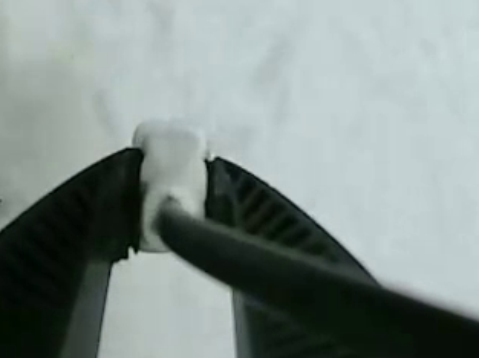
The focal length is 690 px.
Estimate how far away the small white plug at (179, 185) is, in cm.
12.5
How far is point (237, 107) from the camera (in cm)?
21.1
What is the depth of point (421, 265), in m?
0.199
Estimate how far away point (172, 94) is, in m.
0.214
